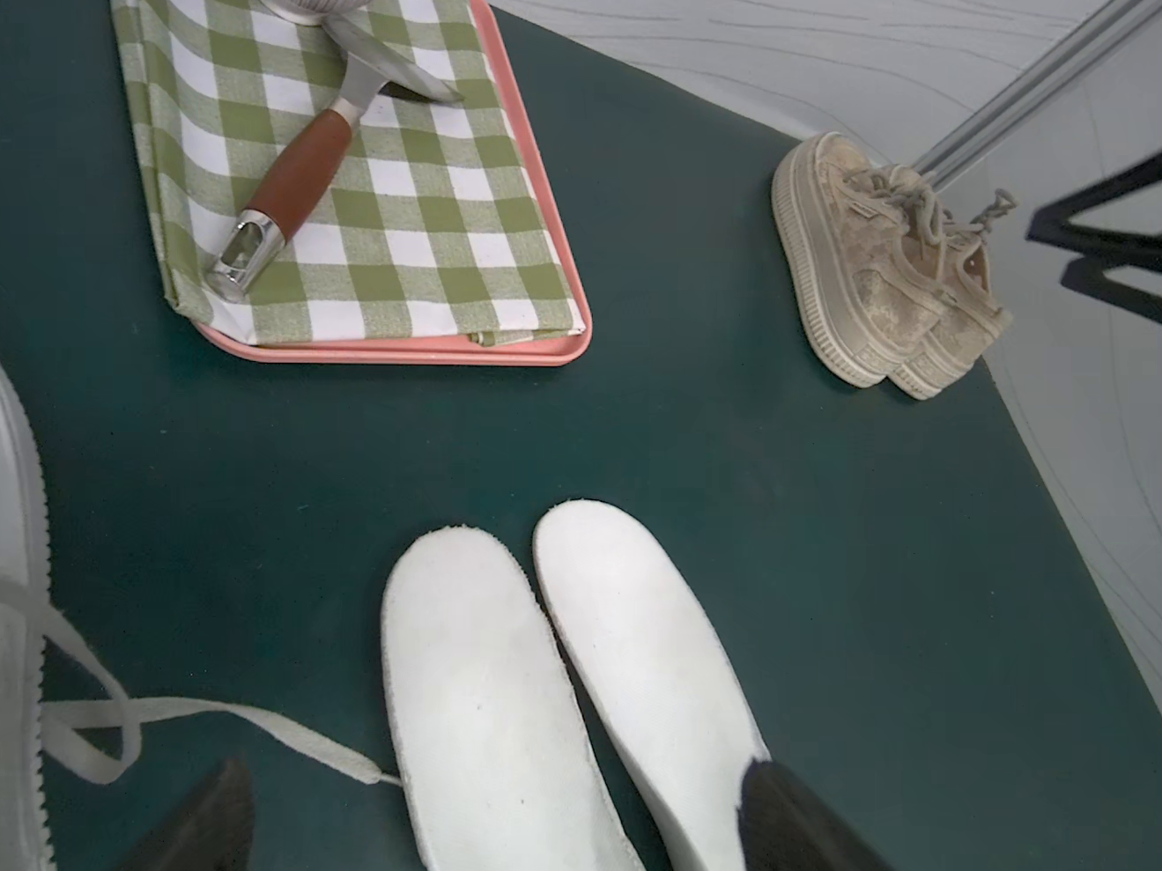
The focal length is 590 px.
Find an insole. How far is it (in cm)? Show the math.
Location: (529, 857)
Endpoints: (412, 825), (592, 753)
Span in the image = √((592 - 412)² + (825 - 753)²) = 194 px
Physical span ≈ 7.4 cm
Depth = focal length · physical span / span in the image = 590 · 7.4 / 194 = 22.5 cm
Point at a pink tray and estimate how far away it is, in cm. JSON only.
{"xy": [394, 350], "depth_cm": 28.5}
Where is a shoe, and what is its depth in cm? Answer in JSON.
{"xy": [863, 247], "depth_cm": 44.7}
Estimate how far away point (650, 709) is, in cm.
26.0
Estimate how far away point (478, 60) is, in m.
0.395
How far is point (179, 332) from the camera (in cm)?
25.0
